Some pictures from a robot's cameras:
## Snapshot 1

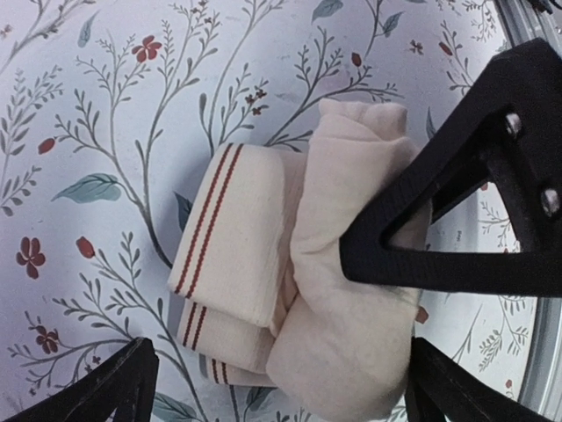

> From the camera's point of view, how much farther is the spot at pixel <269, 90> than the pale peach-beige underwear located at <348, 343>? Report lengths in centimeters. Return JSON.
{"result_cm": 4.6}
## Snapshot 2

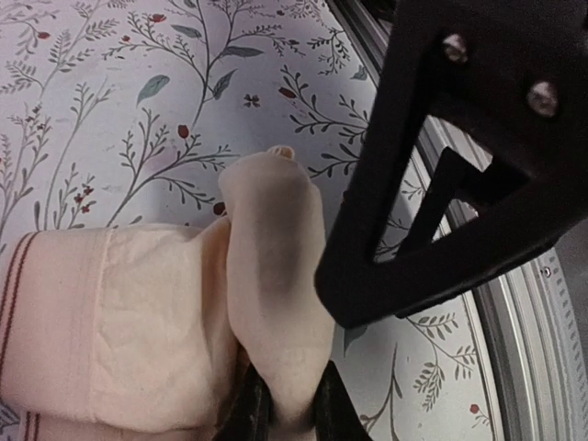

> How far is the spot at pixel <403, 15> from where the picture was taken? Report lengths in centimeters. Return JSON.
{"result_cm": 5.5}
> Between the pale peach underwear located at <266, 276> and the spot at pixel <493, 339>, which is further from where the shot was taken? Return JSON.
{"result": "spot at pixel <493, 339>"}
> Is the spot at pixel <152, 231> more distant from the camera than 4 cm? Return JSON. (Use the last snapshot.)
{"result": true}
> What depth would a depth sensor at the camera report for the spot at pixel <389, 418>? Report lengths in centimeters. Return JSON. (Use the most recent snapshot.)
{"result_cm": 11.7}
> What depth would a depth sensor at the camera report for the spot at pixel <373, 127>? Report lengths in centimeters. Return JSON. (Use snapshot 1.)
{"result_cm": 8.8}
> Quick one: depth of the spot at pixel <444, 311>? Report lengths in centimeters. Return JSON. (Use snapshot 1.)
{"result_cm": 12.5}
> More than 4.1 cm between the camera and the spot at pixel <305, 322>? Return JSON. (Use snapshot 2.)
{"result": true}
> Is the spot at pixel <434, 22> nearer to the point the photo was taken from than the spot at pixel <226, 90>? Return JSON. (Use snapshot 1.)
{"result": false}
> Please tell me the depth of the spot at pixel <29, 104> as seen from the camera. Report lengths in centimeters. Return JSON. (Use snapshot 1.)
{"result_cm": 10.1}
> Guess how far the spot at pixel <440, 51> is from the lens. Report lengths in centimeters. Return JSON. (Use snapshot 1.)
{"result_cm": 14.5}
